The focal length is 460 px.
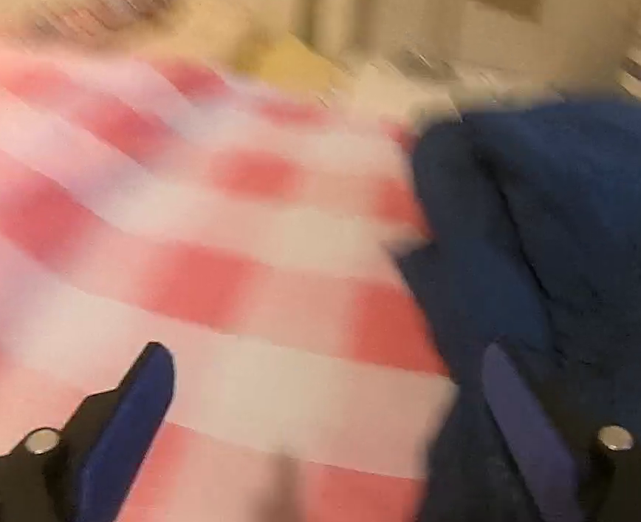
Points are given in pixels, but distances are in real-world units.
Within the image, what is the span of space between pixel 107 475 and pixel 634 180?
0.214m

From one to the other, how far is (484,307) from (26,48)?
48.7cm

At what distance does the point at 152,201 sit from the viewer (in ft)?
0.997

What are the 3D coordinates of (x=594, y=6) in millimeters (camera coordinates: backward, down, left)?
(-823, -598, -658)

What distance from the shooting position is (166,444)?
185 millimetres

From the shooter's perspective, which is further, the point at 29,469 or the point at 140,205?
the point at 140,205

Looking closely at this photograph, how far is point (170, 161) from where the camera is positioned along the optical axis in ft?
1.104

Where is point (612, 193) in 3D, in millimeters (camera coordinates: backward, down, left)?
(-160, -26, -121)

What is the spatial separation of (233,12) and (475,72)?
0.575 metres

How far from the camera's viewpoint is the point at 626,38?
84.9cm

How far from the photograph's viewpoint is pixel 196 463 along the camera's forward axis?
0.181 metres

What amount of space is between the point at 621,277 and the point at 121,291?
247mm

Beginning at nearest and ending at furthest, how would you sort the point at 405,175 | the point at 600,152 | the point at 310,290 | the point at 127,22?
1. the point at 600,152
2. the point at 310,290
3. the point at 405,175
4. the point at 127,22

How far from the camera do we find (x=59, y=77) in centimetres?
33.4

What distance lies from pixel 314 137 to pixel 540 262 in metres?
0.264

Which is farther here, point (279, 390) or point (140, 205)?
point (140, 205)

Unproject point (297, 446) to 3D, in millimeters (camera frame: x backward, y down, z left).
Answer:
(-192, 83, 10)

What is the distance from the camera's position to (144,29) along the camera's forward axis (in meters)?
0.759

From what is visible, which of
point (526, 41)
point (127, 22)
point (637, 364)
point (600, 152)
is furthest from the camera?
point (526, 41)

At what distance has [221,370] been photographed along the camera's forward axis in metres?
0.217

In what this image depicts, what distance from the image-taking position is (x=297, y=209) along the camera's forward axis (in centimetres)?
31.3

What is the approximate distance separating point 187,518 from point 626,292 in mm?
193

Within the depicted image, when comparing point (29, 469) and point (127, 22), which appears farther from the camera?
point (127, 22)
